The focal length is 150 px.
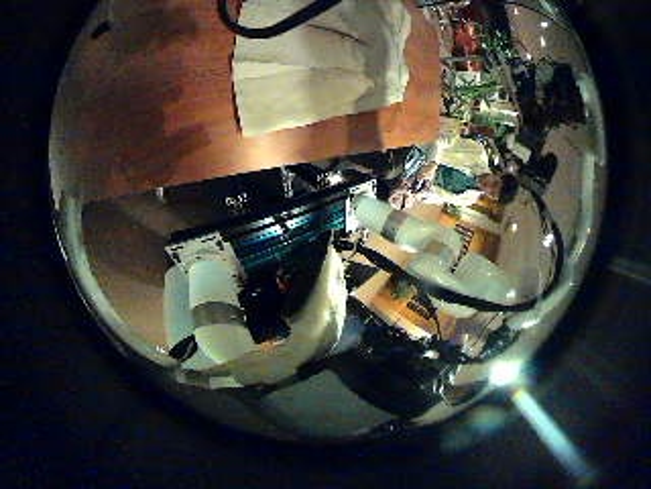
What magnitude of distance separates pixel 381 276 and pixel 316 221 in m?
3.611

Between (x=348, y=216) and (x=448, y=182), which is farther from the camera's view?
(x=448, y=182)

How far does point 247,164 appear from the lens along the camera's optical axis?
0.218m

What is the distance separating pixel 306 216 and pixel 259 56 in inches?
13.78

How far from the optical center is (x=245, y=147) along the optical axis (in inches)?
8.32

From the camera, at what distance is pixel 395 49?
1.018 feet

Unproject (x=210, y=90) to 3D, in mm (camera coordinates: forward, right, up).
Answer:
(161, -158, 100)

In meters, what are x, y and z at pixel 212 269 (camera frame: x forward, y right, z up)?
(0.238, -0.251, -0.228)

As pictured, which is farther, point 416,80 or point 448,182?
point 448,182

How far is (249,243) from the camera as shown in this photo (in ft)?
0.972

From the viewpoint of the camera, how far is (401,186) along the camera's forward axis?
803 mm

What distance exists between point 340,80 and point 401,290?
470.6cm

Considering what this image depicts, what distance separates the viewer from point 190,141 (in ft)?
0.530

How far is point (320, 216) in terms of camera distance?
0.406m

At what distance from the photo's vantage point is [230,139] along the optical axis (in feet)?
0.642

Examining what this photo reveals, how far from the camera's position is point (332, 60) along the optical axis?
229 mm

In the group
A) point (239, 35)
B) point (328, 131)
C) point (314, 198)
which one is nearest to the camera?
point (239, 35)

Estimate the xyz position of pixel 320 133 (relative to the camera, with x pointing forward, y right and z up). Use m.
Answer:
(0.283, -0.014, 0.059)

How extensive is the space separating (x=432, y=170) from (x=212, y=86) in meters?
1.009

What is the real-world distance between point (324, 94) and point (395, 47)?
10.19 inches

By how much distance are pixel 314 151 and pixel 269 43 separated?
0.192m

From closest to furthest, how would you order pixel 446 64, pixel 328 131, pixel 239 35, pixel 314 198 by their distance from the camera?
pixel 239 35 < pixel 328 131 < pixel 314 198 < pixel 446 64

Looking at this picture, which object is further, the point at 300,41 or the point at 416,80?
the point at 416,80
